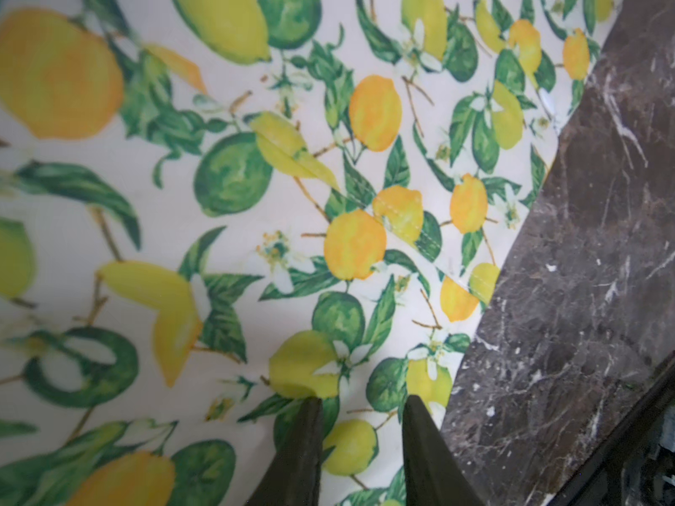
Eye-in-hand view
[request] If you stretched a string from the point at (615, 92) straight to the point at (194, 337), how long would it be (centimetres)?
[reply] 26.5 centimetres.
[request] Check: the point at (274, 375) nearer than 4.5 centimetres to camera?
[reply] No.
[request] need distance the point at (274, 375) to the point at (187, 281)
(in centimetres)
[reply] 3.6 centimetres.
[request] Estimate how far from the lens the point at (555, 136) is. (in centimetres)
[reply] 14.3 centimetres.
